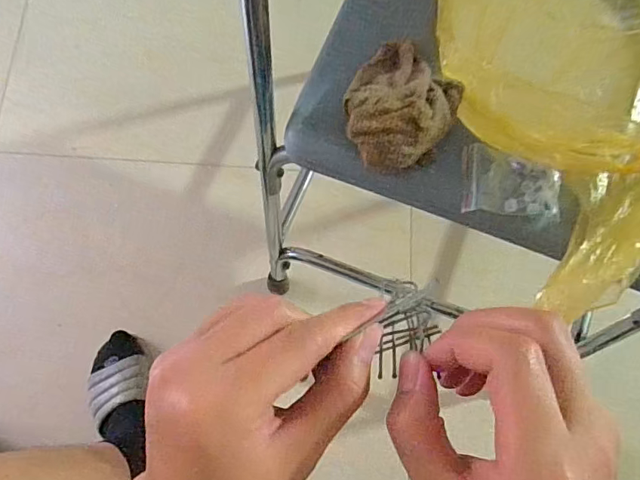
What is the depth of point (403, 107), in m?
0.432
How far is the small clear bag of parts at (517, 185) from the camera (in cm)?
45.0
